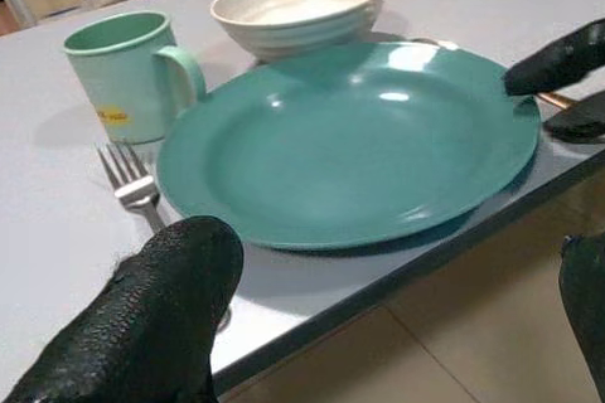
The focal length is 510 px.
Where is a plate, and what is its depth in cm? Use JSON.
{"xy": [342, 146], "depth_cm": 35.1}
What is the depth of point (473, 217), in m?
0.28
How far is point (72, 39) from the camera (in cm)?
36.0
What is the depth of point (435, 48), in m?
0.38
